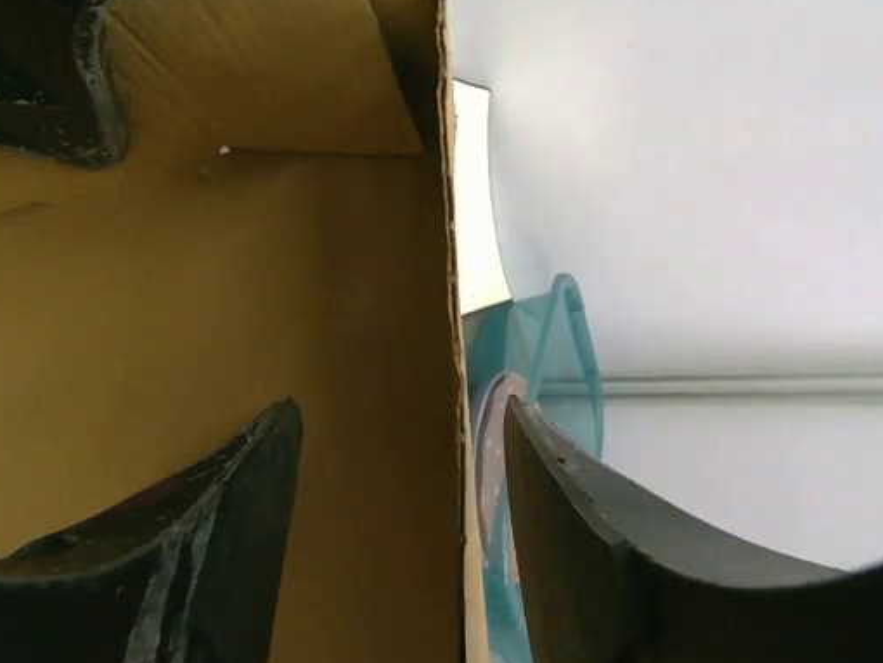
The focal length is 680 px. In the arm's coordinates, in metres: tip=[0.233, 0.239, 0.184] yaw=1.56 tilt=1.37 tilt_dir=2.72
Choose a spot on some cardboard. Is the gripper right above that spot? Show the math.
Cardboard: at (78, 328)
Where the gripper would land: (143, 421)
Gap right in the picture: about -0.009 m
Gap up in the picture: about 0.026 m
Picture right, in the arm's axes = (cos(yaw), sin(yaw)) = (cos(1.56), sin(1.56)) = (0.011, 1.000)
Picture up, in the arm's axes = (-sin(yaw), cos(yaw)) = (-1.000, 0.011)
Move = gap right * picture right + gap up * picture up = -0.009 * (0.011, 1.000) + 0.026 * (-1.000, 0.011) = (-0.026, -0.009) m
New position = tip + move = (0.233, 0.239) + (-0.026, -0.009) = (0.207, 0.230) m
Distance to move = sqrt((-0.026)^2 + (-0.009)^2) = 0.028 m
Lined up (within 0.02 m)? 0.028 >= 0.02, so no
